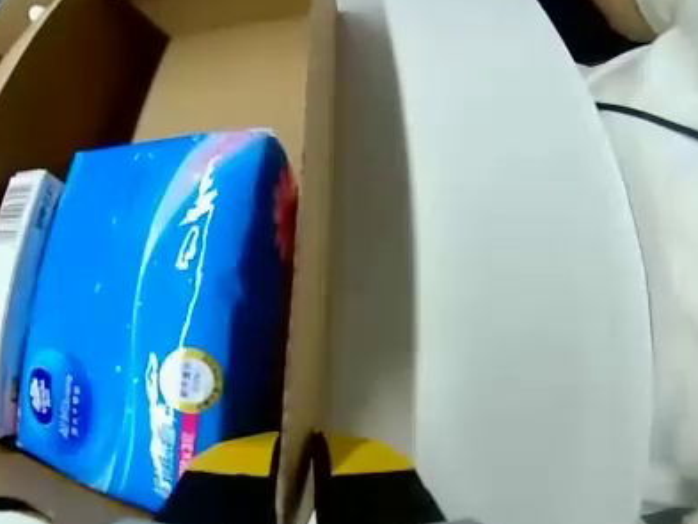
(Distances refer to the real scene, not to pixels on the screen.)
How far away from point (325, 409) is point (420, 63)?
0.628 feet

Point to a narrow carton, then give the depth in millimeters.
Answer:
(11, 297), 101 millimeters

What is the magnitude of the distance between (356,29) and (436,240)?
15.0cm

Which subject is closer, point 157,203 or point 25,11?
point 157,203

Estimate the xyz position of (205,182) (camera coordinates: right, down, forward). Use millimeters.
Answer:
(-46, -26, 113)

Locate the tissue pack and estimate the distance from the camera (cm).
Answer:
[162,309], 10.0 cm

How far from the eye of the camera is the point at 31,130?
0.129 meters

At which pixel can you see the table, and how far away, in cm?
[478, 231], 16.4 cm

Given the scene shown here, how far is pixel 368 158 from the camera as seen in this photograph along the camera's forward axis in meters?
0.179

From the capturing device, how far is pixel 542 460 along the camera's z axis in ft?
0.433

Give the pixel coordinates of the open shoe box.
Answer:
(142, 36)

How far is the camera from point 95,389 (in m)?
0.093

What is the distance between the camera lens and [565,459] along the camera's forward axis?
0.131 m

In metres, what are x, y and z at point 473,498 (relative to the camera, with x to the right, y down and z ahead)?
(0.057, 0.098, 0.130)

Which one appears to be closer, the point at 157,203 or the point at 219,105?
the point at 157,203

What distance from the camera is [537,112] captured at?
0.183 m

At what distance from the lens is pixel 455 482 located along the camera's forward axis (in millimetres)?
133

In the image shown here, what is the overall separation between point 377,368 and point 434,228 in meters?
0.066

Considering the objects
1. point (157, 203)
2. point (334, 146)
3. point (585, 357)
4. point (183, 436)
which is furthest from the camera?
point (334, 146)

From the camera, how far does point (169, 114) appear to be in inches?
7.68
